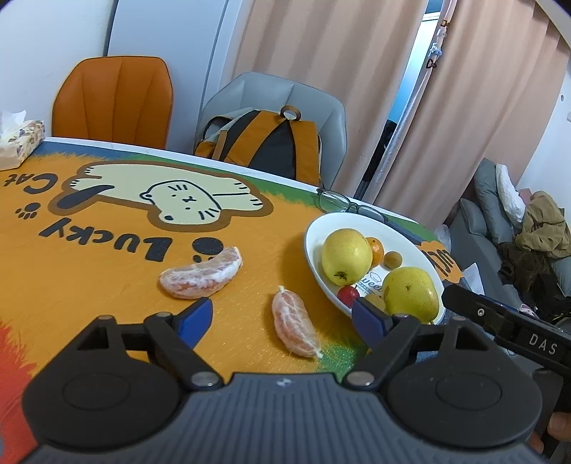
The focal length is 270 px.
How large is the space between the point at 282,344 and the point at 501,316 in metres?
0.186

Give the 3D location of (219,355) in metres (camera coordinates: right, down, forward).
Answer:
(-0.054, 0.101, 0.207)

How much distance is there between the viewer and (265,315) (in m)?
0.254

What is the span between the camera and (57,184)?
0.981 feet

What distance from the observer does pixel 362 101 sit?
1350mm

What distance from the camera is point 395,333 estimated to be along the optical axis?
0.084m

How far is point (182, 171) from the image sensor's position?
16.56 inches

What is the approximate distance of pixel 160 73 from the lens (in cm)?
76.2

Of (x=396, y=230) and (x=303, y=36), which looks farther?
(x=303, y=36)

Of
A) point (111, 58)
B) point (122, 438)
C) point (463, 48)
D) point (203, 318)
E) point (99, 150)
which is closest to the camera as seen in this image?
point (122, 438)

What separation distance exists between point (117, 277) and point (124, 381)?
8.62 inches

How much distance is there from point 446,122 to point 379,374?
182.9 centimetres

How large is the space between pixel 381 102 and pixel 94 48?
4.959 ft

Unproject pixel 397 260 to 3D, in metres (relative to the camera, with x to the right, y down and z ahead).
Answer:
(0.163, 0.033, 0.354)

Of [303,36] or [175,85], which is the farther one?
[303,36]

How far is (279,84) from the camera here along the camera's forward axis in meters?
0.782

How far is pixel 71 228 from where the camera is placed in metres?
0.251

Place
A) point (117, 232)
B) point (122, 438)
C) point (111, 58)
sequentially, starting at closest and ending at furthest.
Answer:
point (122, 438) → point (117, 232) → point (111, 58)

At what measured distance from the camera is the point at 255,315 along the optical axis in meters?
0.251

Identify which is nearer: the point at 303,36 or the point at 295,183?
the point at 295,183

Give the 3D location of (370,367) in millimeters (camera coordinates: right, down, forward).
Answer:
(24, 36, 65)

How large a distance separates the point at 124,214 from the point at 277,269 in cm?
21.1

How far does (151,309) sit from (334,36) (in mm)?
1518
